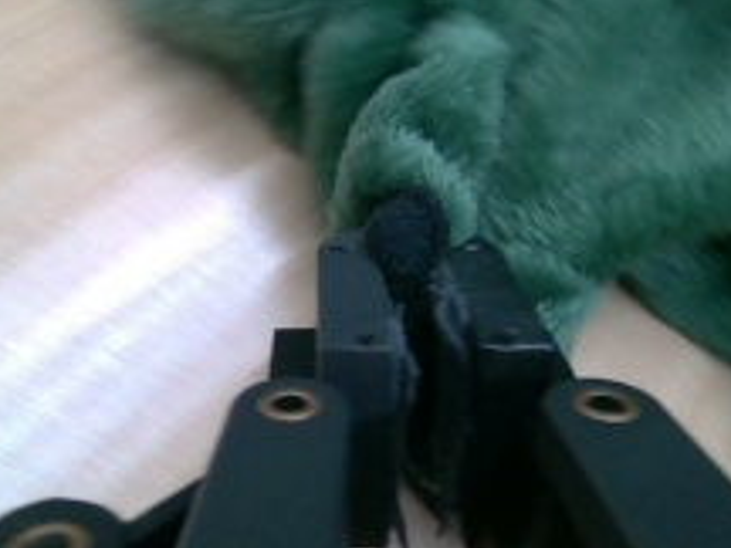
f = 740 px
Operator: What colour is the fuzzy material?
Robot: Dark green.
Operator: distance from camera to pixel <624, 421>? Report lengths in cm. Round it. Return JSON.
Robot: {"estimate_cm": 7}
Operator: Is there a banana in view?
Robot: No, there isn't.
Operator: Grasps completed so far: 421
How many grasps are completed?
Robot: 421 grasps have been completed so far.
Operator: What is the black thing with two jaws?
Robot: It is a robot gripper.
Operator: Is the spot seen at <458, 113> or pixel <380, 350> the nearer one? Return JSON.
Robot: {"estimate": "pixel <380, 350>"}
